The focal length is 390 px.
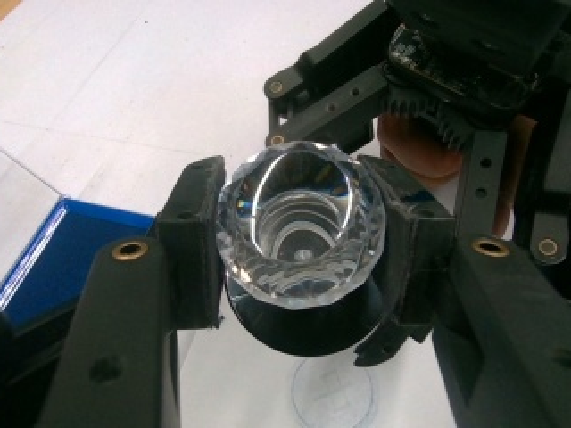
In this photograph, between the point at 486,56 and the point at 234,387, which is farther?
the point at 234,387

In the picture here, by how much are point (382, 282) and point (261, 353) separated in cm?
12.2

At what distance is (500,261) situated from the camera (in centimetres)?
7.4

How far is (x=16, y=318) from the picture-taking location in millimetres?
199

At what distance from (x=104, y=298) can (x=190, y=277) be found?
0.071 feet

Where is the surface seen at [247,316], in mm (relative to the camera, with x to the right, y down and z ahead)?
(-10, 26, 97)

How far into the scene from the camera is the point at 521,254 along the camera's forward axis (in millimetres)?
76

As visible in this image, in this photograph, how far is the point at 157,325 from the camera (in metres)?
0.058

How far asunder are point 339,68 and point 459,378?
0.130 metres

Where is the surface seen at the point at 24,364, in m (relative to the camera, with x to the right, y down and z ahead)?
(-0.044, 0.025, 0.062)

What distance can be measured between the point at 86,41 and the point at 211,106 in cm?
16.8

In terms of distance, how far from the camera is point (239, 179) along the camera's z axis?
0.308ft

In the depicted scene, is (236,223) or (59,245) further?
(59,245)

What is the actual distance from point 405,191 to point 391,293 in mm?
25

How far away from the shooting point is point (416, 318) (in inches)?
3.52

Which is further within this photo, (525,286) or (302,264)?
(302,264)

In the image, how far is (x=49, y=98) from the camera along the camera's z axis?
0.321 meters

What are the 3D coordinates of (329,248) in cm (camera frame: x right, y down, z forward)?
(1.0, 0.8, 9.4)

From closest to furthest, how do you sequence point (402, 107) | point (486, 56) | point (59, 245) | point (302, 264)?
point (302, 264) < point (486, 56) < point (402, 107) < point (59, 245)

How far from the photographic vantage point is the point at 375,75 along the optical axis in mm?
151

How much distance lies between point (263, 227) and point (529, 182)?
0.332 ft

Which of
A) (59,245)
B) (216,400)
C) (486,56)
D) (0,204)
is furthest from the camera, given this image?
(0,204)

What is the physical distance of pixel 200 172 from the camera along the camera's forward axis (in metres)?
0.102
